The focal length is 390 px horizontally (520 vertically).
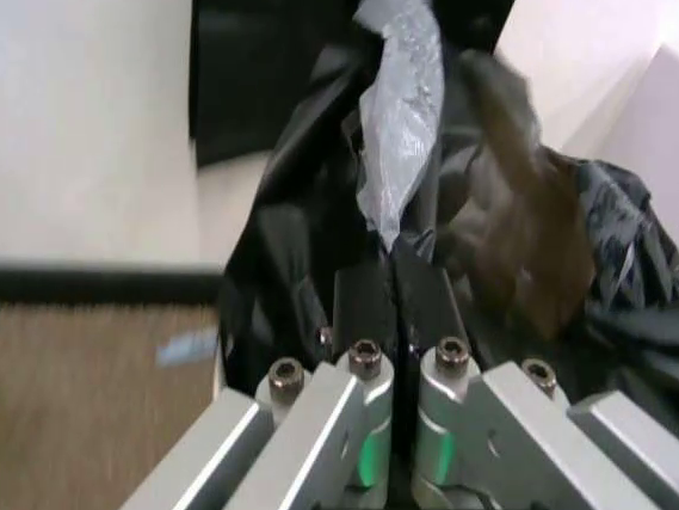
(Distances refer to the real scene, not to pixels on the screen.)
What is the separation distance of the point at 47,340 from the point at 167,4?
316 millimetres

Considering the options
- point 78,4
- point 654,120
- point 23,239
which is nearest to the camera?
point 78,4

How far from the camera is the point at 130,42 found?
0.36 metres

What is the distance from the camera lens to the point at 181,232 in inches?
19.17

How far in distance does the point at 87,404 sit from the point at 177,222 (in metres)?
0.18

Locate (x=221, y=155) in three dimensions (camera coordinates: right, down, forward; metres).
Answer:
(-0.119, -0.075, 0.396)

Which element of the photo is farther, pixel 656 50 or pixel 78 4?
pixel 656 50

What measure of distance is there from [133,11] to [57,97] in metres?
0.10

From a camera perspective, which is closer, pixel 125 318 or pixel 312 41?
pixel 312 41

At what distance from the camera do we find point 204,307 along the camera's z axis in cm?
54.4

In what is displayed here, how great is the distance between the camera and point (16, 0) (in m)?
0.32

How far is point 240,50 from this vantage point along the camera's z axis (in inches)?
13.66

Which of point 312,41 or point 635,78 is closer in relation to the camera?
point 312,41

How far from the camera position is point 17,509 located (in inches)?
14.08

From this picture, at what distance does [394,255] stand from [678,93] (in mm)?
637

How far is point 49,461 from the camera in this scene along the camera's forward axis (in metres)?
0.39

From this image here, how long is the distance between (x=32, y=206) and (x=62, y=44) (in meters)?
0.14

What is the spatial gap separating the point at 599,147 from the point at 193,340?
2.193 feet

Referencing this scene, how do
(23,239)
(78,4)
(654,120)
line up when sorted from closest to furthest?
(78,4), (23,239), (654,120)

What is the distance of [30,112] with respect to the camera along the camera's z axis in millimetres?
363

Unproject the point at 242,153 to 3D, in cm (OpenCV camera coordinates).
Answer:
(-10.1, -8.0, 41.2)

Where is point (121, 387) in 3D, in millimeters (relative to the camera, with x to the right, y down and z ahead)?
(-248, 113, 447)

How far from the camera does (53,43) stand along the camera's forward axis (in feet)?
1.11
